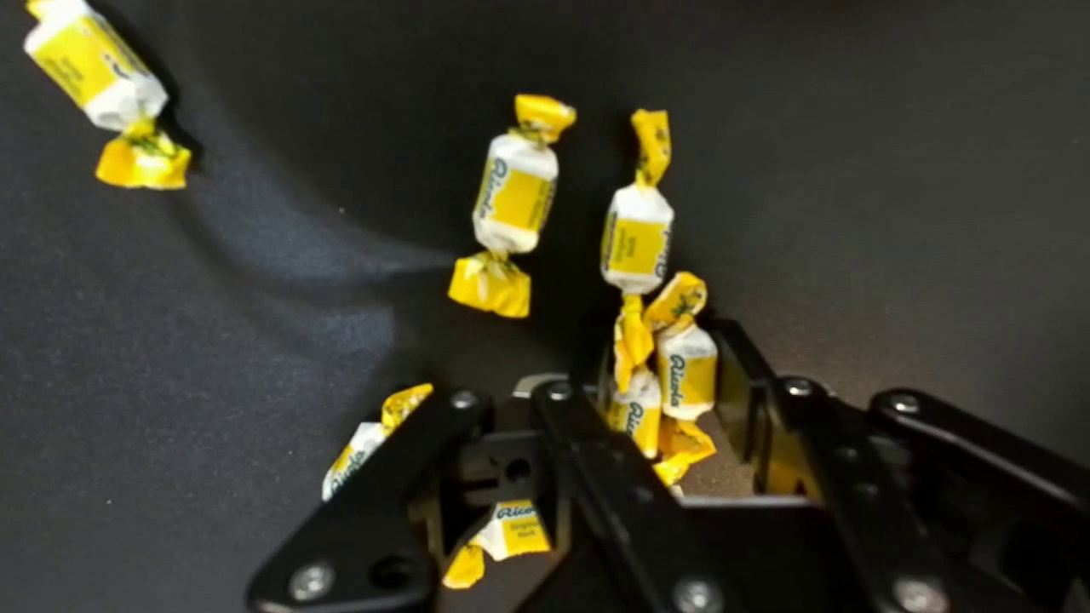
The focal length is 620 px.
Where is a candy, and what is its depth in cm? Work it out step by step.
Pixel: (490, 283)
Endpoints: (486, 310), (539, 96)
Size in pixels = √((539 - 486)² + (310 - 96)²) = 220 px
True size ≈ 5.2 cm
Depth = focal length · true size / size in pixels = 620 · 5.2 / 220 = 14.7 cm
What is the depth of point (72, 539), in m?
0.175
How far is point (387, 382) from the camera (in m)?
0.170
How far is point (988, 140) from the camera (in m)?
0.166
